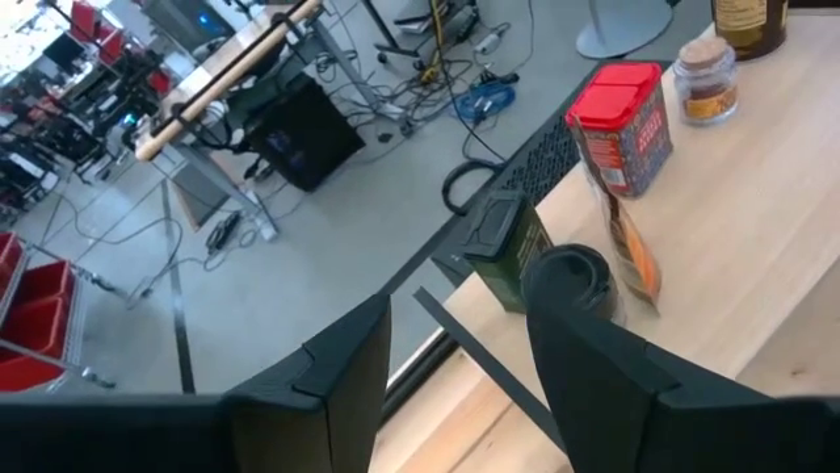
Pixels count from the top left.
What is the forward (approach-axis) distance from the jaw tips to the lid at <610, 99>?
22.3 centimetres.
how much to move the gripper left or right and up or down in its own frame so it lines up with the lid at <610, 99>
Right 12.3 centimetres, then up 4.7 centimetres.
